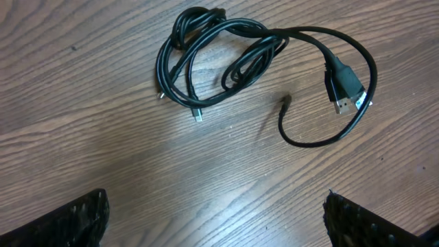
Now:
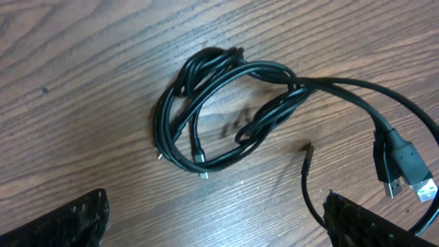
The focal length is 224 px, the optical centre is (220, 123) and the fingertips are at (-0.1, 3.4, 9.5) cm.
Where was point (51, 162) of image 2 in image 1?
[78, 105]
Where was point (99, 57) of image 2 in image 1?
[114, 23]
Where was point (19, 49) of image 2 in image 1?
[54, 16]
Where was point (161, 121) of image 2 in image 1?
[162, 63]
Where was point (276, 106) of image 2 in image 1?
[250, 50]
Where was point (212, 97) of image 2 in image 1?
[204, 54]
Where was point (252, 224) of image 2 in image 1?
[241, 164]
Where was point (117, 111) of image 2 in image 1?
[128, 65]
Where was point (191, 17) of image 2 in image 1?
out of view
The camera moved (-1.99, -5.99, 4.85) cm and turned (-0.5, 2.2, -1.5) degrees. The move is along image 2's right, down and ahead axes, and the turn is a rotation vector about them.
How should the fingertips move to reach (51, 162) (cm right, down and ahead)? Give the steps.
In image 1: (78, 105)
Lens distortion: small
With the camera's turn undone = (78, 105) rotated by (0.5, -2.2, 1.5) degrees = (66, 99)
Parallax in y = 99 − 162 = -63 px
Pixels from centre = 99 − 123 = -24 px
Depth = (focal length × move down − pixels from centre × move ahead) ÷ parallax = (224 × (-5.99) − (-24) × 4.85) ÷ (-63) = (-1341.76 − (-116.4)) ÷ (-63) = -1225.36 ÷ (-63) = 19.5 cm
Right of the camera ≈ -15.0 cm
Down from the camera ≈ 3.4 cm
Offset = (right, down, depth) − fingertips = (-15.0, 3.4, 19.5) − (-0.1, 3.4, 9.5) = (-14.9, 0.0, 10.0) cm
Between the fingers? no
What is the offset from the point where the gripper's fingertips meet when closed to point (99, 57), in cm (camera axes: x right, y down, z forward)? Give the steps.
In image 1: (114, 23)
Lens distortion: small
With the camera's turn undone = (114, 23) rotated by (0.5, -2.2, 1.5) degrees = (106, 16)
Parallax in y = 16 − 57 = -41 px
Pixels from centre = 16 − 123 = -107 px
Depth = (focal length × move down − pixels from centre × move ahead) ÷ parallax = (224 × (-5.99) − (-107) × 4.85) ÷ (-41) = (-1341.76 − (-518.95)) ÷ (-41) = -822.81 ÷ (-41) = 20.1 cm
Right of the camera = (x − centre x) × depth ÷ focal length = (99 − 220) × 20.1 ÷ 224 = -10.9 cm
Down from the camera = (y − centre y) × depth ÷ focal length = (57 − 123) × 20.1 ÷ 224 = -5.9 cm
Offset = (right, down, depth) − fingertips = (-10.9, -5.9, 20.1) − (-0.1, 3.4, 9.5) = (-10.8, -9.3, 10.6) cm
Between the fingers? no
